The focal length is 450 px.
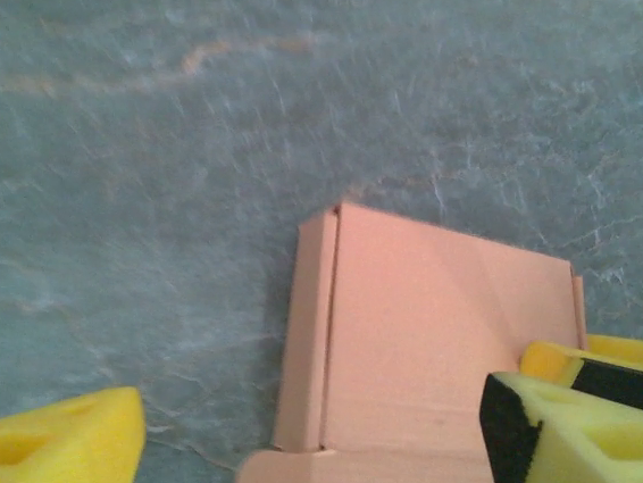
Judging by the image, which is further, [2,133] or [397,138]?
[397,138]

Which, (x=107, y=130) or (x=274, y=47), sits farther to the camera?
(x=274, y=47)

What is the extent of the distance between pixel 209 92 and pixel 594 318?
0.930 feet

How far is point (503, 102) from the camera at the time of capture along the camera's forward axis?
32.4 centimetres

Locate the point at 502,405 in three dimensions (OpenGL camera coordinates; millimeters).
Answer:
(33, -29, -82)

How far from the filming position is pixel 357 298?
0.191m

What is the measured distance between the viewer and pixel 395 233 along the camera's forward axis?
207mm

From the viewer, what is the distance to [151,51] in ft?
0.743

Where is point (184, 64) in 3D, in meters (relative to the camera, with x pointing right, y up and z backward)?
(-0.073, 0.094, -0.232)

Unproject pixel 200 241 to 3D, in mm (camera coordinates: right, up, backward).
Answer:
(-58, 0, -212)

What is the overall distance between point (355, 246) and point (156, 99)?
4.93 inches

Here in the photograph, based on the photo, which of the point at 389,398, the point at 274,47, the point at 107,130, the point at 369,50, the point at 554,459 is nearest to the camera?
the point at 554,459

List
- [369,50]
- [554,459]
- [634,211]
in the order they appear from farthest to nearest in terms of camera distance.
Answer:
[634,211] → [369,50] → [554,459]

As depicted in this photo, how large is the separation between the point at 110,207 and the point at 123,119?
4.5cm

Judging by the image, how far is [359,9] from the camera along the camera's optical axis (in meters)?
0.292

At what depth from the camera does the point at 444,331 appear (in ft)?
0.674

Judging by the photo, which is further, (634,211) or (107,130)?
(634,211)

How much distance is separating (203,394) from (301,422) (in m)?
0.047

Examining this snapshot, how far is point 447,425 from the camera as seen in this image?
7.57 inches

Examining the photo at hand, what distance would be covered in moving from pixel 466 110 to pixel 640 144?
0.180 m

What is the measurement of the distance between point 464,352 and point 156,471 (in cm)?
14.2

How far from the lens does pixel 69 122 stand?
0.661ft

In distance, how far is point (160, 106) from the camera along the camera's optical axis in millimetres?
221
